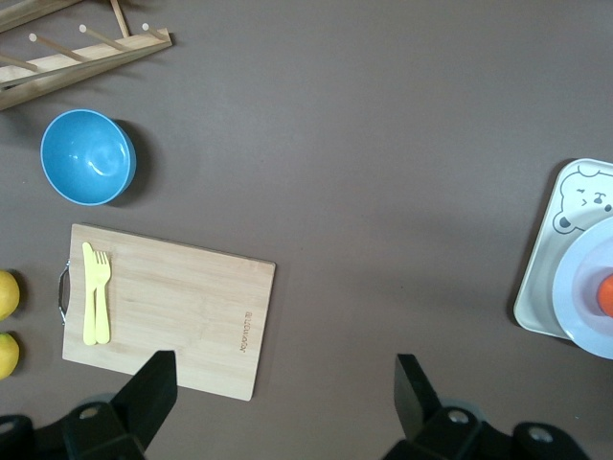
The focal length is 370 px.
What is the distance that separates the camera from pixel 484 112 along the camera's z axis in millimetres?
531

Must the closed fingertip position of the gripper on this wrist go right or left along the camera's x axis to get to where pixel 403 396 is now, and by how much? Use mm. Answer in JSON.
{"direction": "right", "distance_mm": 45}

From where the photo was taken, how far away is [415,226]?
1.849ft

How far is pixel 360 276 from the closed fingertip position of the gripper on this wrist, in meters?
0.426

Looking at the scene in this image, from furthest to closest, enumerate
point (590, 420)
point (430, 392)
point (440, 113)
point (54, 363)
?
point (54, 363), point (590, 420), point (440, 113), point (430, 392)

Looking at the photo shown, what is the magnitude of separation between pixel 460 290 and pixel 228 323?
36.8 cm

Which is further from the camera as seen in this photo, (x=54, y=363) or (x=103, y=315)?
(x=54, y=363)

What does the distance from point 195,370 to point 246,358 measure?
0.089 metres

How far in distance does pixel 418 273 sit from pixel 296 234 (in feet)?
0.649

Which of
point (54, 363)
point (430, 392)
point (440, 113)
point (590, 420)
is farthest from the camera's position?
point (54, 363)

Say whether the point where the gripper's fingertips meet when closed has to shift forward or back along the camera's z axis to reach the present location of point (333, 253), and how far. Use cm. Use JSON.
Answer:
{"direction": "forward", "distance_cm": 41.4}

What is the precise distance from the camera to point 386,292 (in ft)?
1.911

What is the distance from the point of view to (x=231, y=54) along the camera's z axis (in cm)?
54.0

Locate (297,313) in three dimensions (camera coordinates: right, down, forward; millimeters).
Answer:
(-19, 128, 597)

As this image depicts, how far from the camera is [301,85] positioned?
0.541 m

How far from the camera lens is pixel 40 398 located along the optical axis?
654mm

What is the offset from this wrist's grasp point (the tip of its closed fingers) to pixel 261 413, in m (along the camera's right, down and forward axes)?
(-0.071, 0.244, 0.466)

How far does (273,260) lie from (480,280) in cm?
32.2

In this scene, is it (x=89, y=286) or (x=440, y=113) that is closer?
(x=440, y=113)

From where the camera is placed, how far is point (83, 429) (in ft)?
0.323

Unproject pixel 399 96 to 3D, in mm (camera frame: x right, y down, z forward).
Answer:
(131, -199, 535)

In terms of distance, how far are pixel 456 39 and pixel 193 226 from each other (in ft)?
1.553

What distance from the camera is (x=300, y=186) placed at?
565 millimetres

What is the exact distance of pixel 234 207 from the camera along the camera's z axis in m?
0.576

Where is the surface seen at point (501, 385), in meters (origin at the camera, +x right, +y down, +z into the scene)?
(0.310, 0.245, 0.594)

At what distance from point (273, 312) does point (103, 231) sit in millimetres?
298

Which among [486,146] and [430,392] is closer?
[430,392]
